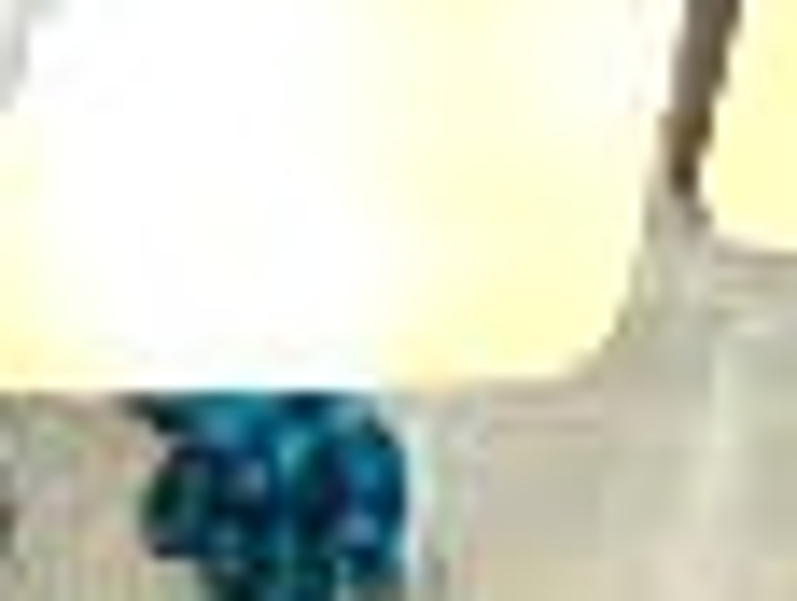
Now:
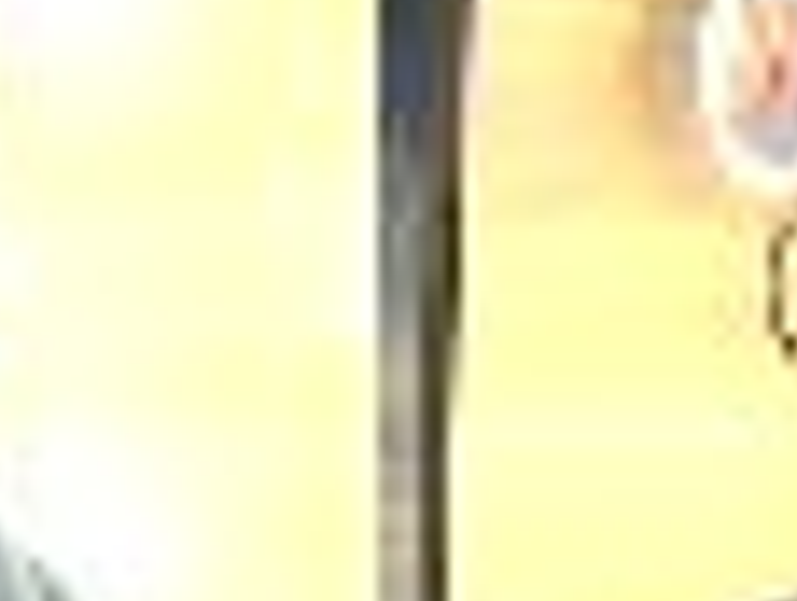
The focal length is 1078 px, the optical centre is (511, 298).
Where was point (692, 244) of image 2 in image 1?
out of view
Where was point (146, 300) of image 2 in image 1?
out of view
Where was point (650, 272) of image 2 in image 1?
out of view
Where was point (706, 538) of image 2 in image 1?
out of view
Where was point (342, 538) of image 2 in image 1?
out of view
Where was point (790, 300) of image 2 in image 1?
out of view
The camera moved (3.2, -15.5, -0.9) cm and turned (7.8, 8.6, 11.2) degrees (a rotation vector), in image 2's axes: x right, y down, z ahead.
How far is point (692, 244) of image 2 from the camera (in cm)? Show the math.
Match in image 1: out of view, so can't triangulate
Estimated depth: about 46.0 cm
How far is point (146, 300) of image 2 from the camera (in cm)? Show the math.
Match in image 1: out of view, so can't triangulate
Estimated depth: about 28.0 cm
